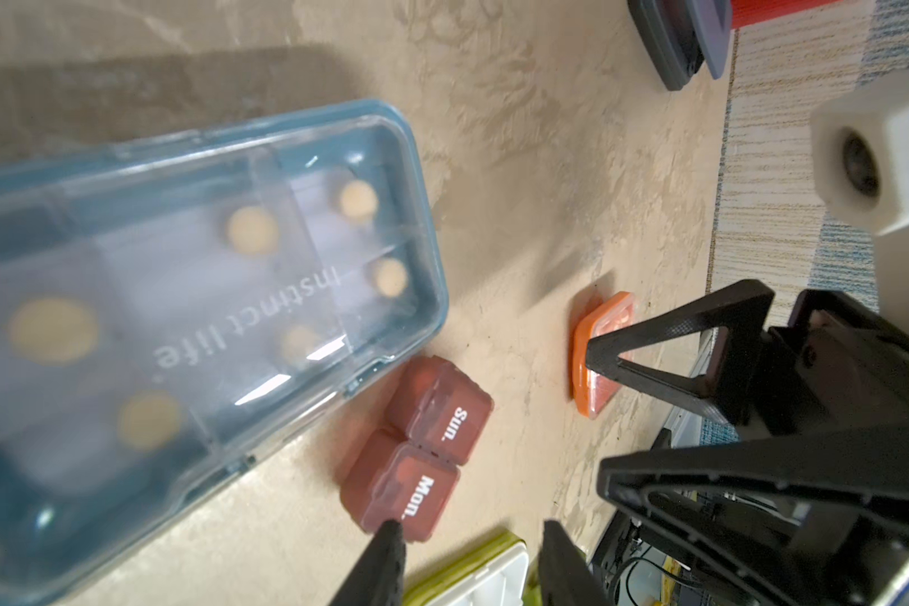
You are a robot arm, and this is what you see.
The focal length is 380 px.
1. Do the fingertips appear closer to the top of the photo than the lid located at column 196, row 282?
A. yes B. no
B. no
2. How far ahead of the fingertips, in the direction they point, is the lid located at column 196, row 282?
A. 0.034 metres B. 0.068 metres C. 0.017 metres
C. 0.017 metres
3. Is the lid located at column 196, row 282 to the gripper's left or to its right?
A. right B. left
B. left
